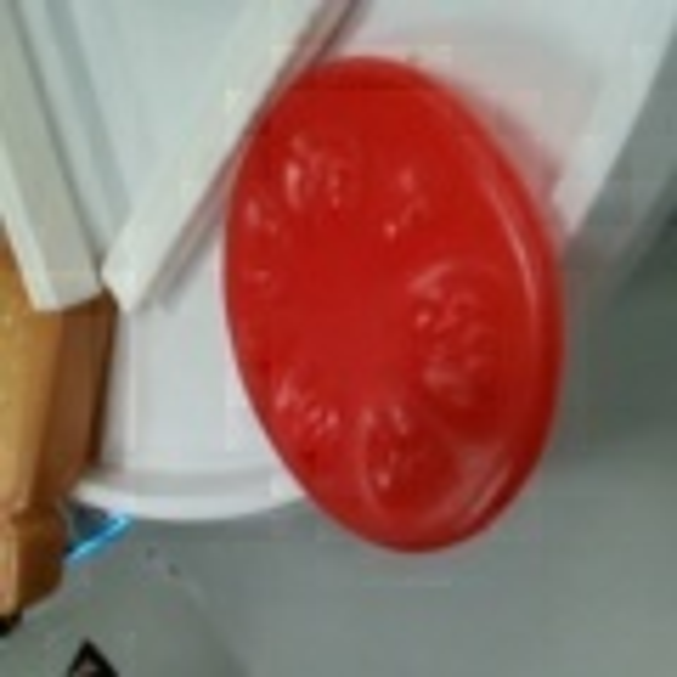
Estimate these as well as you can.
which farther the spot at pixel (301, 657) vs the spot at pixel (640, 211): The spot at pixel (301, 657)
direct distance the spot at pixel (188, 465)–the spot at pixel (448, 42): 10.2 centimetres
spatial distance the spot at pixel (448, 623) to the spot at pixel (640, 211): 18.8 centimetres
foreground pick, the spot at pixel (521, 640) vs the spot at pixel (296, 617): The spot at pixel (521, 640)
camera depth of the spot at pixel (448, 623): 26.3 centimetres
